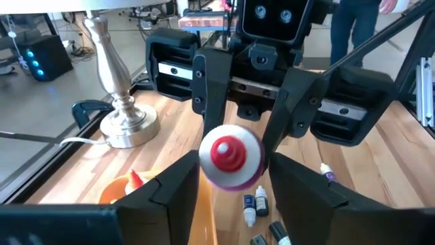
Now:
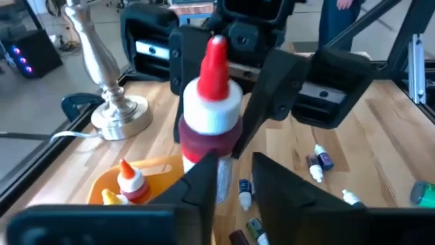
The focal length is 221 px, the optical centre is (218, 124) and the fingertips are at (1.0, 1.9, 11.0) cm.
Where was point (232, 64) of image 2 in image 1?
[251, 83]
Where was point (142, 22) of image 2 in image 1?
[166, 46]
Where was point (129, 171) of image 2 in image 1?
[137, 181]
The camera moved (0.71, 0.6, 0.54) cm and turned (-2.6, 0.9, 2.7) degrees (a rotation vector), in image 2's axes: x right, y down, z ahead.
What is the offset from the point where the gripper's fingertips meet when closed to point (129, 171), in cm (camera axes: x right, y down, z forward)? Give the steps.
Match in image 1: (137, 181)
Lens distortion: small
Corrected for the turn = (137, 181) rotated by (2.6, -0.9, -2.7) degrees = (136, 175)
Disparity in x = 136 - 129 = 7 px, too small to triangulate
Estimated depth ~ 25.3 cm
Right of the camera = (x - centre x) * depth / focal length = (129 - 218) * 25.3 / 221 = -10.2 cm
Down from the camera = (y - centre y) * depth / focal length = (171 - 124) * 25.3 / 221 = 5.4 cm
Offset = (right, down, depth) - fingertips = (-10.2, 5.4, 25.3) - (1.0, 1.9, 11.0) = (-11.2, 3.5, 14.3) cm
Between the fingers? no
